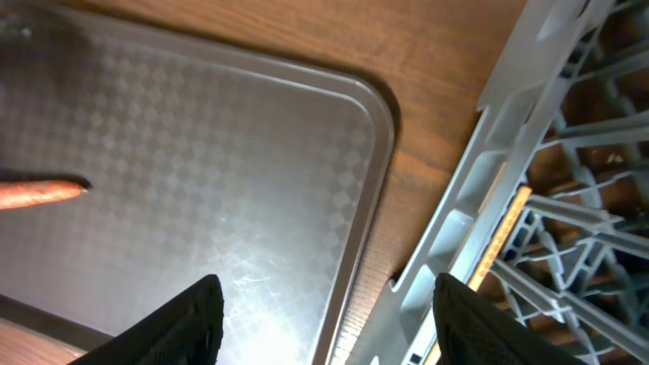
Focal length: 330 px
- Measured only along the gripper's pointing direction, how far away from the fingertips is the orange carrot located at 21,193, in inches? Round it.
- 8 in
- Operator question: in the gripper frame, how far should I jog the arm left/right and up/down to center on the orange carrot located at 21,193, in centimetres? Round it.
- 27 cm left / 6 cm down
